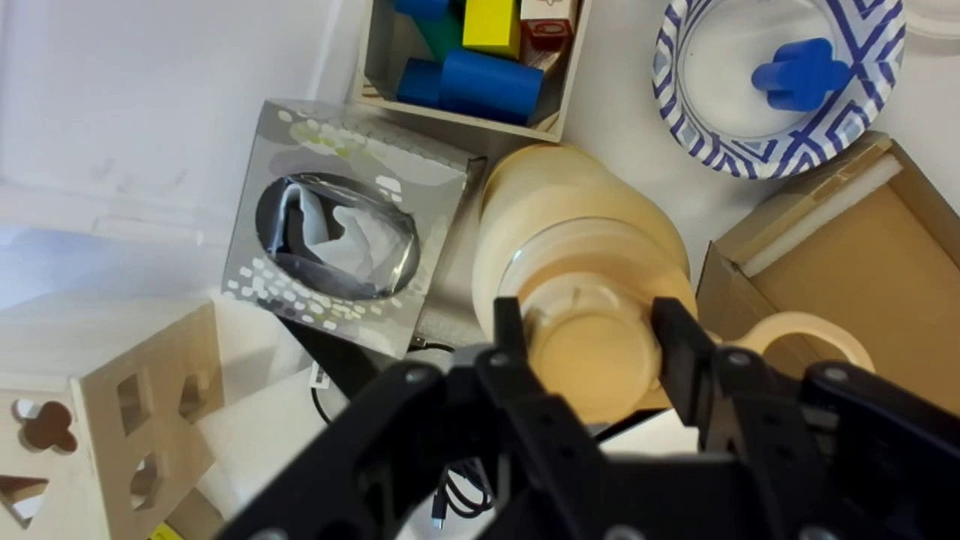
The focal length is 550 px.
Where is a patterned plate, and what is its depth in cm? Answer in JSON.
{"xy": [671, 97], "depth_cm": 36.0}
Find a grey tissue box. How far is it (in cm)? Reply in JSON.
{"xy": [439, 175], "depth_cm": 29.0}
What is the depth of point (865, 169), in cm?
35.8
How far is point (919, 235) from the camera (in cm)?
40.5
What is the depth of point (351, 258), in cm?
28.5
